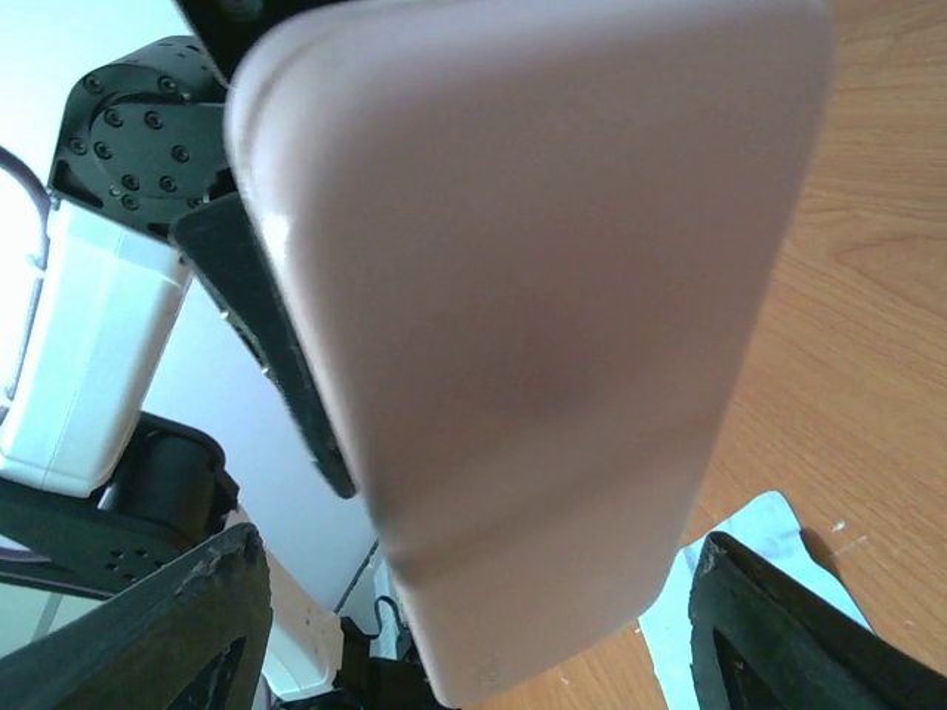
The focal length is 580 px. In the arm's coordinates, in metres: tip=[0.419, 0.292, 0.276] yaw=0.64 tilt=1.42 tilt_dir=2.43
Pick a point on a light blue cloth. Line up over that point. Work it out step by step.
Light blue cloth: pixel (764, 525)
Where the gripper would land: (482, 549)
Error right in the image: about -0.088 m (as if seen from straight overhead; perspective puts the point's pixel right of the landing spot)
Error up in the image: about 0.134 m
Image right, in the arm's axes = (cos(yaw), sin(yaw)) = (cos(0.64), sin(0.64)) = (0.802, 0.597)
Image up, in the arm's axes = (-sin(yaw), cos(yaw)) = (-0.597, 0.802)
Move = error right * image right + error up * image up = -0.088 * (0.802, 0.597) + 0.134 * (-0.597, 0.802) = (-0.151, 0.055) m
Goal = tip + move = (0.419, 0.292) + (-0.151, 0.055) = (0.268, 0.347) m
Length of the move = sqrt((-0.151)^2 + 0.055^2) = 0.161 m
Already lined up (within 0.02 m)? 0.161 >= 0.02, so no
